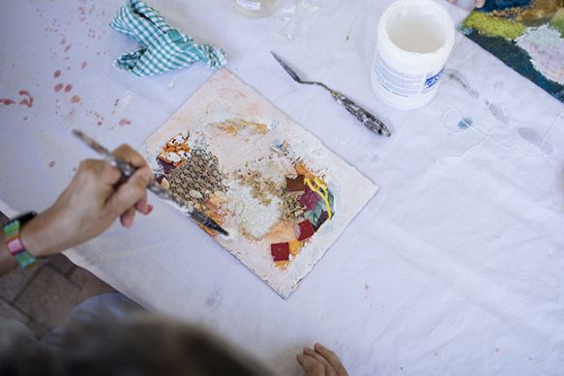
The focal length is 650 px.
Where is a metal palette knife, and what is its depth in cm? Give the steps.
Position in the image: (342, 101)
Edges: (271, 54), (391, 134)
Size in pixels = √((391 - 271)² + (134 - 54)²) = 144 px
Physical size ≈ 20.3 cm
Distance from the camera = focal length × physical size / size in pixels = 650 × 20.3 / 144 = 91.6 cm
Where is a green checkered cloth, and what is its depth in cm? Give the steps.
Position in the image: (159, 43)
Edges: (111, 21), (216, 68)
Size in pixels = √((216 - 111)² + (68 - 21)²) = 115 px
Physical size ≈ 16.3 cm
Distance from the camera = focal length × physical size / size in pixels = 650 × 16.3 / 115 = 92.1 cm
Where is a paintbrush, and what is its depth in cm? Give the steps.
Position in the image: (152, 184)
Edges: (73, 130), (227, 234)
Size in pixels = √((227 - 73)² + (234 - 130)²) = 186 px
Physical size ≈ 21.6 cm
Distance from the camera = focal length × physical size / size in pixels = 650 × 21.6 / 186 = 75.5 cm
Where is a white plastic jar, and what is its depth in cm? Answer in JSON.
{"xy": [411, 52], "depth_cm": 83.6}
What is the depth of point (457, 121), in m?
0.937
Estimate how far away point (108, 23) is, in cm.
98.4
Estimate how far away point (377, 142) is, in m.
0.926
